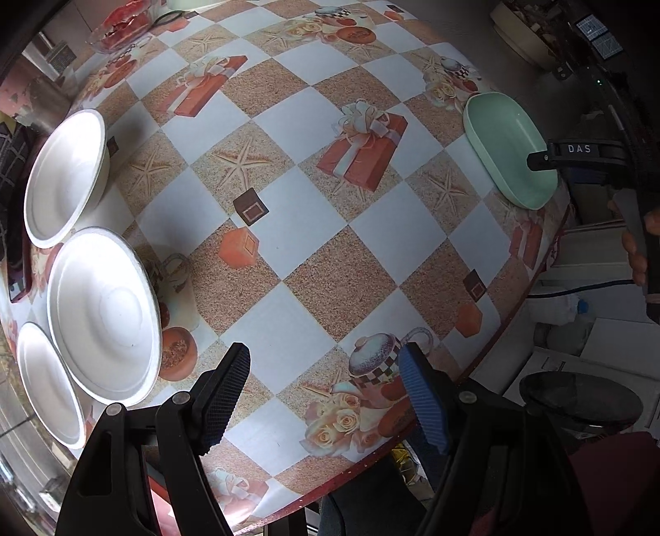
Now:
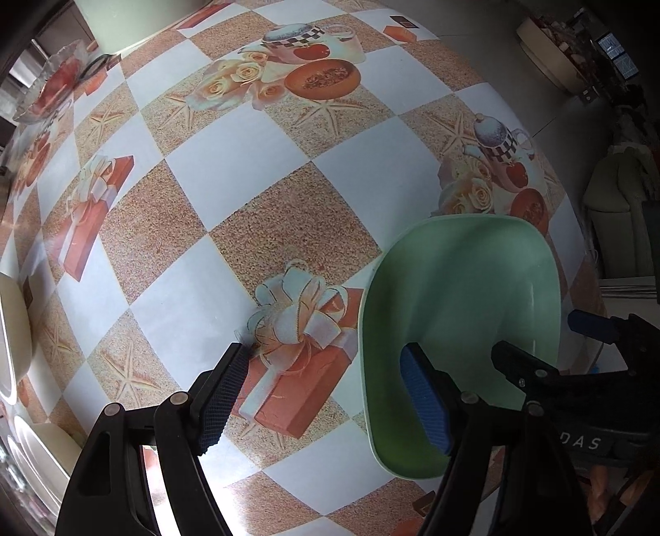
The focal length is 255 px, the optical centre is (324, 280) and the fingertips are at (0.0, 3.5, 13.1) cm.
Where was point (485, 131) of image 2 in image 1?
[447, 64]
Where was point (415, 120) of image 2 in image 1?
[407, 55]
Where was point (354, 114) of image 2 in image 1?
[377, 51]
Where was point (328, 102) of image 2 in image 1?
[362, 45]
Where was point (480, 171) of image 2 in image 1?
[446, 80]
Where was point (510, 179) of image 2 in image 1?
[465, 86]
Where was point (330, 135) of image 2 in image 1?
[366, 57]
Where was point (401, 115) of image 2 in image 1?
[400, 53]
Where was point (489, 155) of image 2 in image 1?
[450, 74]
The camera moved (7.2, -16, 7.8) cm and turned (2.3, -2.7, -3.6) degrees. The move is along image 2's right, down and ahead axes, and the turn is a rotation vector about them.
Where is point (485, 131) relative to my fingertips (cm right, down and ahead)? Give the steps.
In image 1: (447, 64)
Lens distortion: too large to triangulate
Depth ≈ 14.9 cm
Right of the camera ≈ 13.0 cm
Down from the camera ≈ -12.1 cm
From the fingertips = (right, down, depth) − fingertips = (13.0, -12.1, 14.9) − (0.0, 3.5, 13.1) = (13.0, -15.6, 1.8) cm
Between the fingers? no
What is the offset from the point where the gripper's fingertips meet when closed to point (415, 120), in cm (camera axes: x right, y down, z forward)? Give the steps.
In image 1: (407, 55)
Lens distortion: too large to triangulate
Depth ≈ 14.3 cm
Right of the camera ≈ 6.3 cm
Down from the camera ≈ -11.1 cm
From the fingertips = (right, down, depth) − fingertips = (6.3, -11.1, 14.3) − (0.0, 3.5, 13.1) = (6.3, -14.6, 1.2) cm
Between the fingers? no
